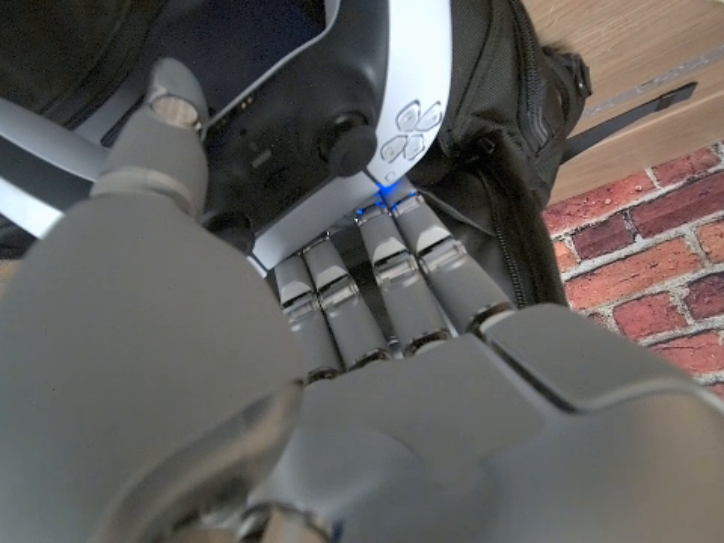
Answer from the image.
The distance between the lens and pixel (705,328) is 589 mm.
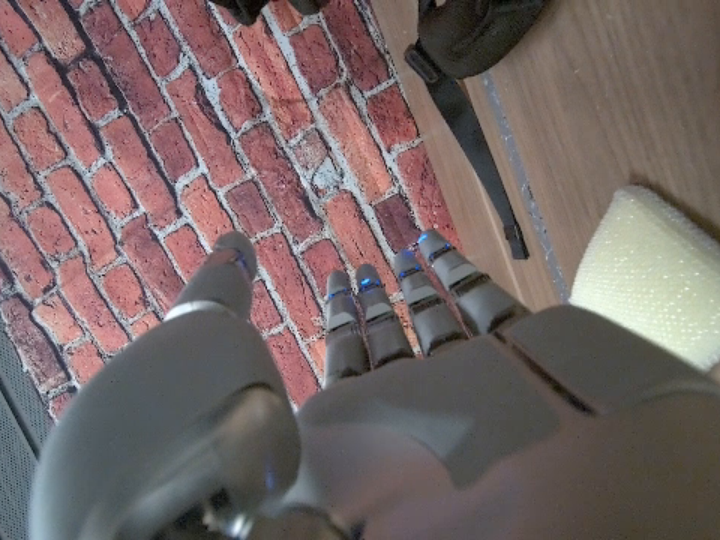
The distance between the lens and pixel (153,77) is 550 mm.
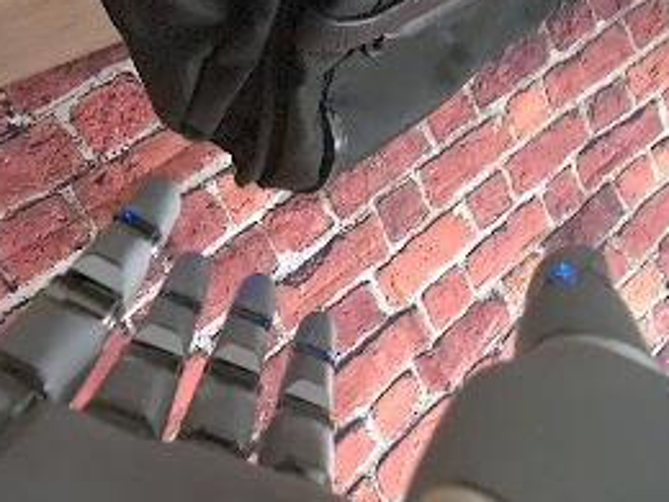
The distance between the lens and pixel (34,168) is 561 mm.
